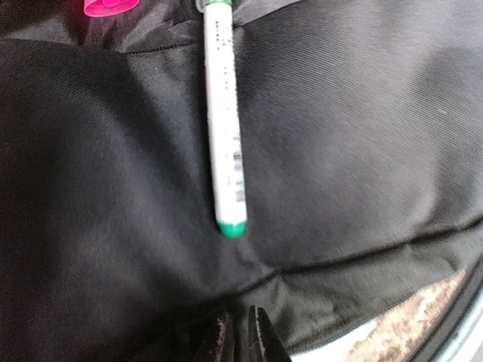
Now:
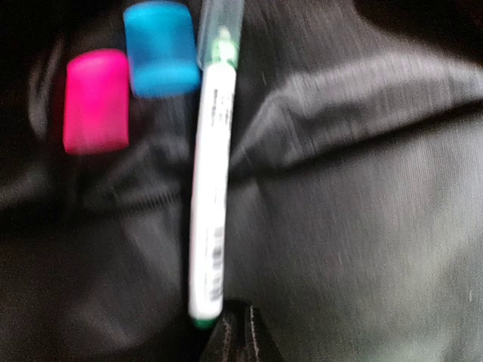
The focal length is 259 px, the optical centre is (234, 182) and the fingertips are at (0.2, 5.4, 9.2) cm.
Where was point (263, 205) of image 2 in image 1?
[248, 42]
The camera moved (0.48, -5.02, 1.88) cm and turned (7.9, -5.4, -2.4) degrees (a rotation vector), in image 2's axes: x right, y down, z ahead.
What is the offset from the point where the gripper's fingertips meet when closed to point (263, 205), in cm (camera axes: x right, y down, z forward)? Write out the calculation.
In image 1: (248, 42)
Lens distortion: too large to triangulate
Depth by eye ~ 8.9 cm
Right of the camera = (x - centre x) * depth / focal length = (263 - 234) * 8.9 / 259 = 1.0 cm
Down from the camera = (y - centre y) * depth / focal length = (205 - 182) * 8.9 / 259 = 0.8 cm
Offset = (right, down, depth) - fingertips = (1.0, 0.8, 8.9) - (0.2, 5.4, 9.2) = (0.8, -4.6, -0.3) cm
Between the fingers? no
